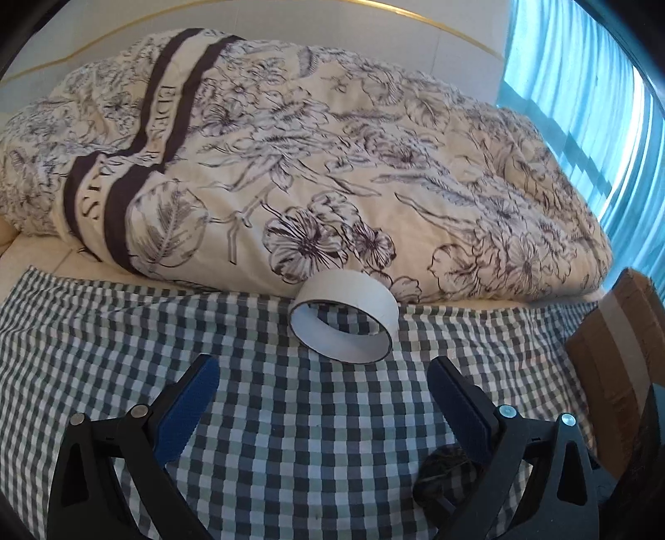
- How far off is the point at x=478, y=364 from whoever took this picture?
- It's 20.8 cm away.
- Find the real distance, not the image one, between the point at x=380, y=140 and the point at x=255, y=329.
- I'd say 31.0 cm.
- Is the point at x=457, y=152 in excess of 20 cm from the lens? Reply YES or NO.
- YES
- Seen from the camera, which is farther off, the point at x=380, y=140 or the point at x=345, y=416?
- The more distant is the point at x=380, y=140.
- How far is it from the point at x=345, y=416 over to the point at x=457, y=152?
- My estimate is 42.4 cm.
